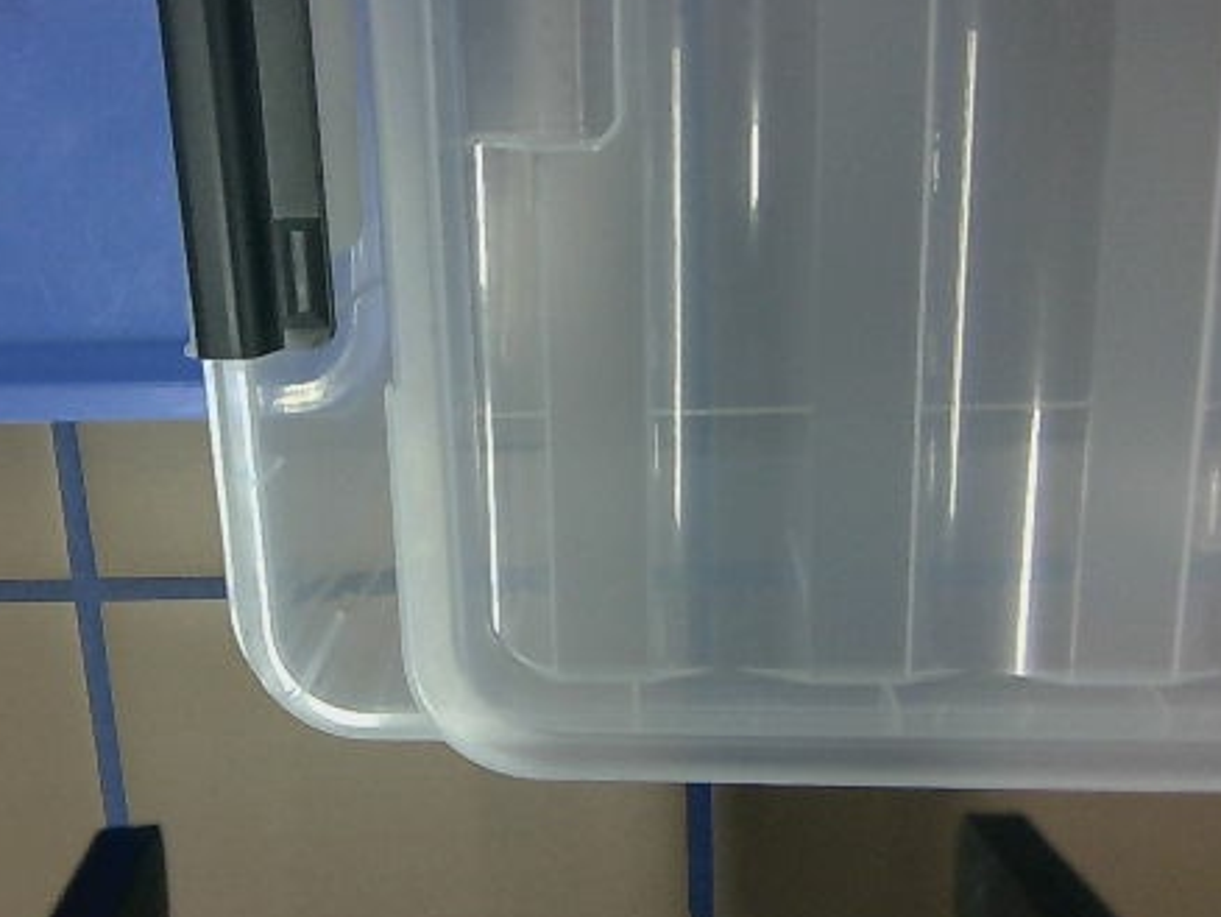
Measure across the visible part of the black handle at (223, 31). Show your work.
Actual span ≈ 3.0 cm
Endpoints: (162, 37), (307, 23)
Span in the image = √((307 - 162)² + (37 - 23)²) = 146 px
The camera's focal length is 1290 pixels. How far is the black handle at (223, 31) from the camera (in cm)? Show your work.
Depth = focal length × actual span / span in the image = 1290 × 3.0 / 146 = 26.5 cm
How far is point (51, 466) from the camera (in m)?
0.48
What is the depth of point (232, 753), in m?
0.50
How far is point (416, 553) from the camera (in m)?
0.29
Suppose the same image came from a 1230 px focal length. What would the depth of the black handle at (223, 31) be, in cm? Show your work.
Depth = focal length × actual span / span in the image = 1230 × 3.0 / 146 = 25.3 cm
